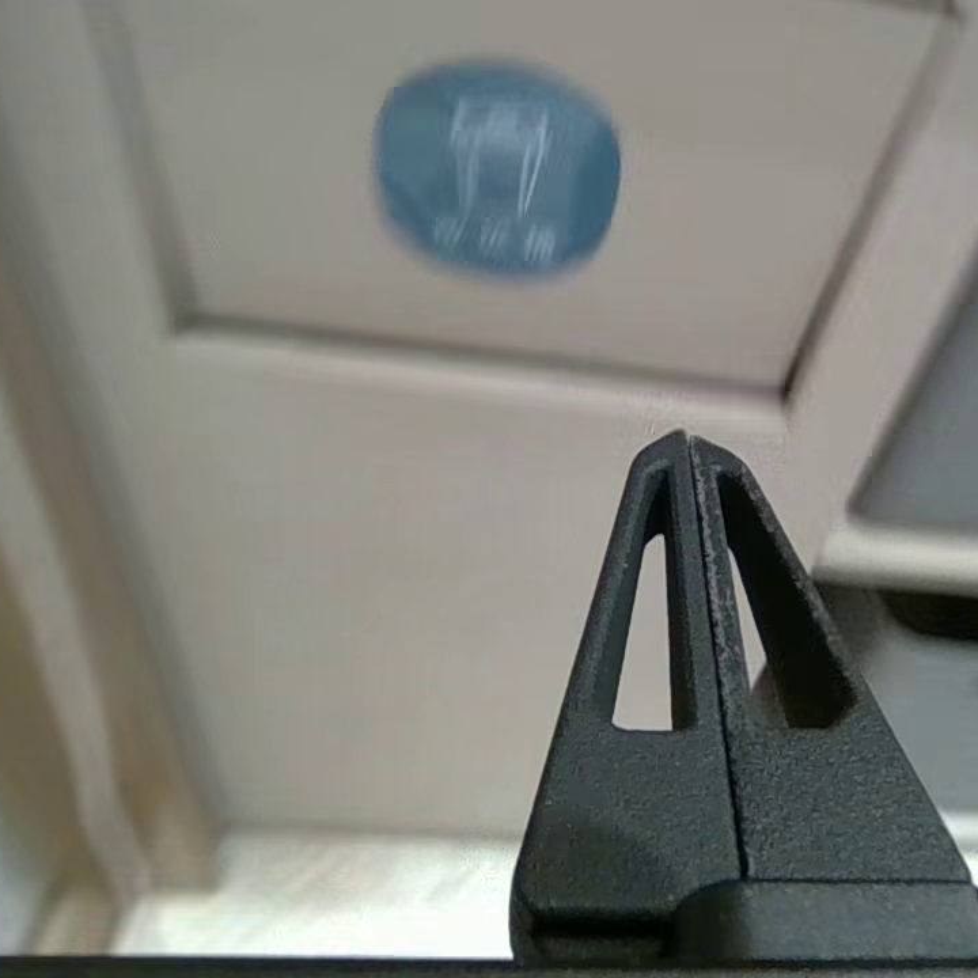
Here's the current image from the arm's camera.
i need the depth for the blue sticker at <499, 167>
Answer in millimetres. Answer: The camera is 367 millimetres from the blue sticker at <499, 167>.
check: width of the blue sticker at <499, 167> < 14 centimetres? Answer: Yes.
